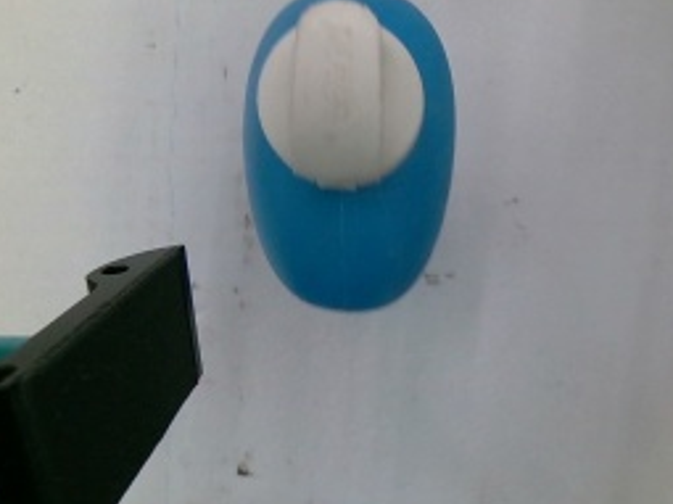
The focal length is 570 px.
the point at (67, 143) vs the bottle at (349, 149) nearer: the bottle at (349, 149)
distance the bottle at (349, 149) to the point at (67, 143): 24.7 centimetres
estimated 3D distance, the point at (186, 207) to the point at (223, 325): 6.4 centimetres
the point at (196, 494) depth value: 31.7 centimetres
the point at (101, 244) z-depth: 31.3 centimetres
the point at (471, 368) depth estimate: 30.1 centimetres
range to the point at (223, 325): 31.0 centimetres
